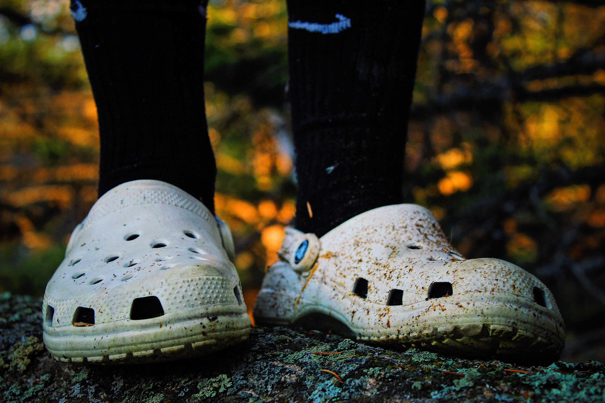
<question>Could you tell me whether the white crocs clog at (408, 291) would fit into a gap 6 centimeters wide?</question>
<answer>No</answer>
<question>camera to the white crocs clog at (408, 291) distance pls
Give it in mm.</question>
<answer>377 millimeters</answer>
